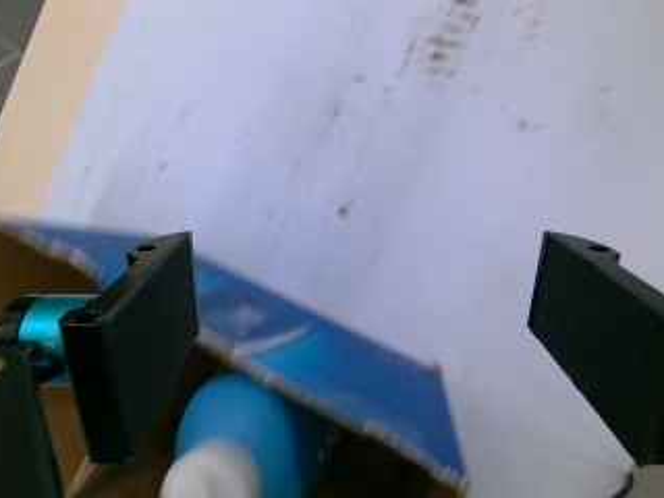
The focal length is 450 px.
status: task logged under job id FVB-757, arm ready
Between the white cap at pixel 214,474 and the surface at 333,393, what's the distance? 2.2 inches
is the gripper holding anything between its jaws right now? no, nothing is gripped between the jaws.
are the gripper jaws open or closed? they're open
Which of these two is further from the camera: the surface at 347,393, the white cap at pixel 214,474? the surface at 347,393
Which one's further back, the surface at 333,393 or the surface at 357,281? the surface at 357,281
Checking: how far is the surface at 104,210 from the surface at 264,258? 5.7 inches
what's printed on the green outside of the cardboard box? the box is blue, not green
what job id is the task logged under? the task is logged under job id FVB-757.
